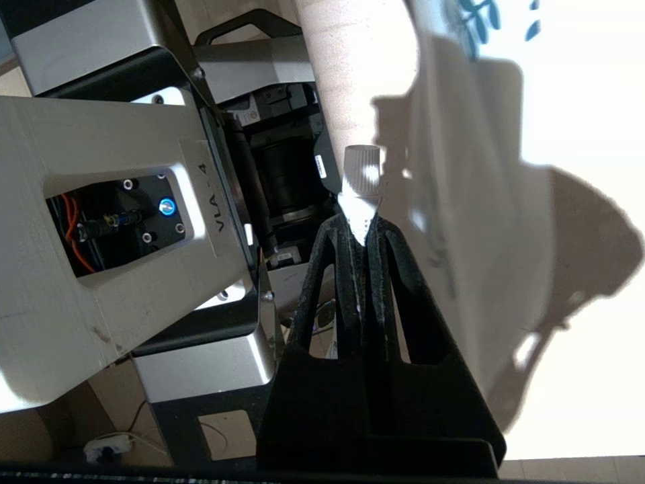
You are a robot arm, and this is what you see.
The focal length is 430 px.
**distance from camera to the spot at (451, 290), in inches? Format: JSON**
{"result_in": 9.9}

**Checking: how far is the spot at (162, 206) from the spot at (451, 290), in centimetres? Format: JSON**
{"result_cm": 29.3}

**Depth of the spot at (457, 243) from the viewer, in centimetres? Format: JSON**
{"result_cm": 24.3}

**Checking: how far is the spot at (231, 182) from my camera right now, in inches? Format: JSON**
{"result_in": 16.3}

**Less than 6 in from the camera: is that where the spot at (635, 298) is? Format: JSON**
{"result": false}

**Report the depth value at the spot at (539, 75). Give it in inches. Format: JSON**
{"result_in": 8.4}

